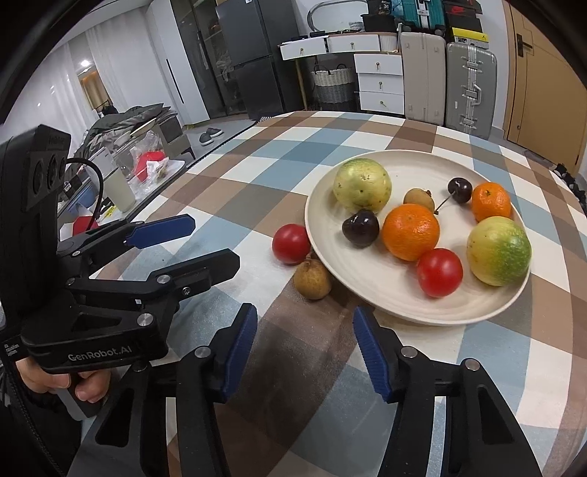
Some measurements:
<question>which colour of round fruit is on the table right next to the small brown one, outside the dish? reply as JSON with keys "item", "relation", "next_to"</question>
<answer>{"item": "red round fruit", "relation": "next to", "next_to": "small brown round fruit"}</answer>
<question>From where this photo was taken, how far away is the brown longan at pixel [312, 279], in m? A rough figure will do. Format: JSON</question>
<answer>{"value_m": 0.16}</answer>
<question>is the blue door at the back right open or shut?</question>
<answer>it's brown, not blue, and looks shut</answer>
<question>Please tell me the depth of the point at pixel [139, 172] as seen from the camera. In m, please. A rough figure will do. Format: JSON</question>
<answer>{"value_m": 0.68}</answer>
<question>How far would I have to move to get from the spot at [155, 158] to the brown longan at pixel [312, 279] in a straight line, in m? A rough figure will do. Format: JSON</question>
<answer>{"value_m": 0.90}</answer>
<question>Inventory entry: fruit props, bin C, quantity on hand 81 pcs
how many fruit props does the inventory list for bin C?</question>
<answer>The inventory lists 81 pcs of fruit props in bin C.</answer>
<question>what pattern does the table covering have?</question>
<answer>multicoloured checks</answer>
